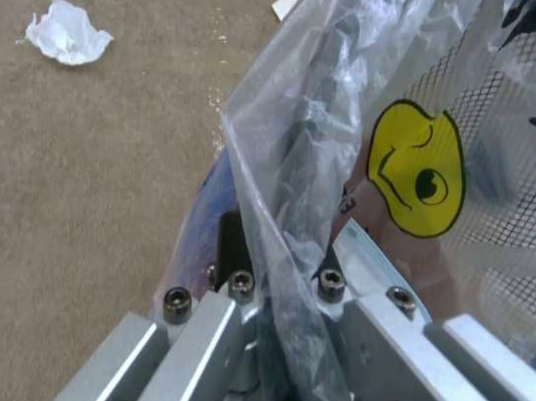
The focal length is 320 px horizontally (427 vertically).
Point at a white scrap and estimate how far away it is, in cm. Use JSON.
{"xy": [65, 36], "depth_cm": 47.7}
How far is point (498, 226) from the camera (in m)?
0.180
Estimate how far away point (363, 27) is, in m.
0.109
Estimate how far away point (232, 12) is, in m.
0.581
